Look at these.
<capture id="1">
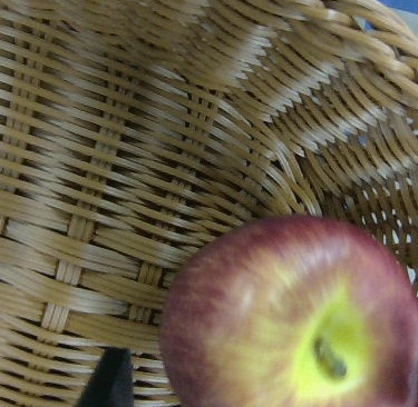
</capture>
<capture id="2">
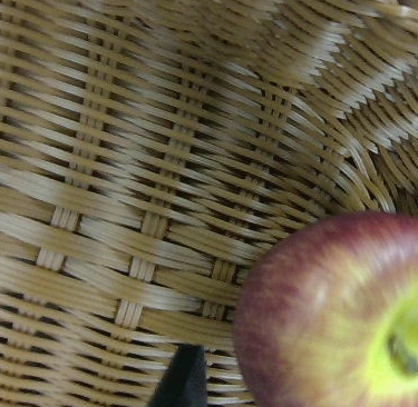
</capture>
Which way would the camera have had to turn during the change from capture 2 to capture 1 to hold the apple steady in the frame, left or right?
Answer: left
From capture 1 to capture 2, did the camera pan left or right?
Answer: left
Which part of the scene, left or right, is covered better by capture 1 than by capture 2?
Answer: right
